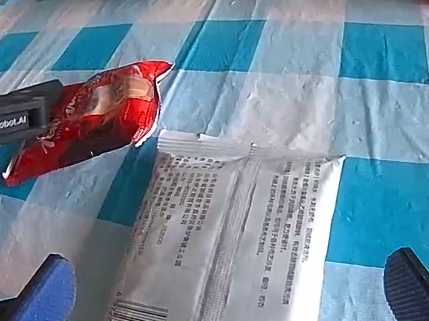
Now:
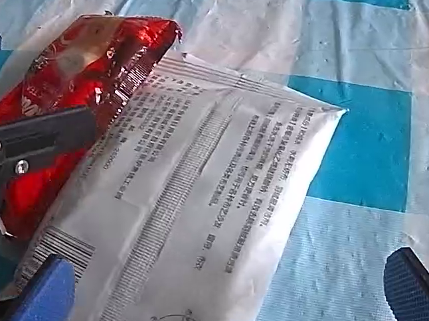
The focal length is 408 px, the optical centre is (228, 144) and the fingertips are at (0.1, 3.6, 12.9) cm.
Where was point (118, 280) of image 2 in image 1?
out of view
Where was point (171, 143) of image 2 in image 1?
[211, 212]
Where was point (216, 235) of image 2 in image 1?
[269, 276]
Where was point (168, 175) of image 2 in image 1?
[216, 238]
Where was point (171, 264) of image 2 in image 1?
[238, 308]
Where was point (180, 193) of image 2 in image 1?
[231, 251]
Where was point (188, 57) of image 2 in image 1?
[231, 139]
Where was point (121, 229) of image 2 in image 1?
[188, 289]
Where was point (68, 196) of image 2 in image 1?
[129, 271]
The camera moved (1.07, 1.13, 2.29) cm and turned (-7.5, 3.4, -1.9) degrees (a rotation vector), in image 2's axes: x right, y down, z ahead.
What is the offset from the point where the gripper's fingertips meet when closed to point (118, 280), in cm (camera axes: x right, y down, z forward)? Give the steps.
In image 1: out of view, so can't triangulate
Depth ~ 11.9 cm
Right of the camera ~ -3.4 cm
Down from the camera ~ 4.3 cm
From the fingertips = (right, down, depth) - fingertips = (-3.4, 4.3, 11.9) - (0.1, 3.6, 12.9) = (-3.5, 0.7, -1.0) cm
Between the fingers? maybe
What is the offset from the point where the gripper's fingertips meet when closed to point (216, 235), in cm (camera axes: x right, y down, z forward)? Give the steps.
In image 1: (269, 276)
Lens distortion: too large to triangulate
Depth ~ 12.4 cm
Right of the camera = (x - centre x) * depth / focal length = (216 - 228) * 12.4 / 408 = -0.4 cm
Down from the camera = (y - centre y) * depth / focal length = (235 - 144) * 12.4 / 408 = 2.8 cm
From the fingertips = (right, down, depth) - fingertips = (-0.4, 2.8, 12.4) - (0.1, 3.6, 12.9) = (-0.5, -0.8, -0.5) cm
Between the fingers? yes
